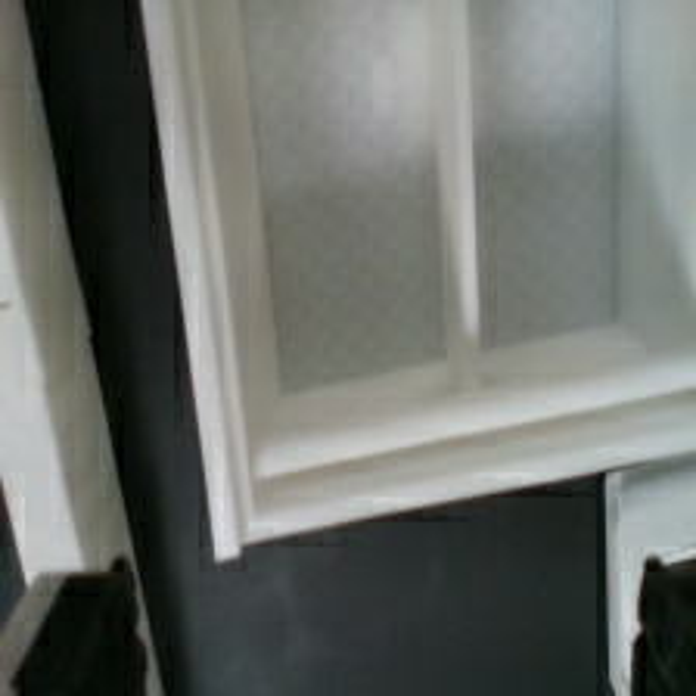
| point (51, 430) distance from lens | 15.9 centimetres |
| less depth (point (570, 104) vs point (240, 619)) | point (570, 104) |
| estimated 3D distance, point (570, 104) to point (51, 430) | 18.2 centimetres |
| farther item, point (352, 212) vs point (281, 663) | point (281, 663) |
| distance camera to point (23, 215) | 15.5 centimetres |
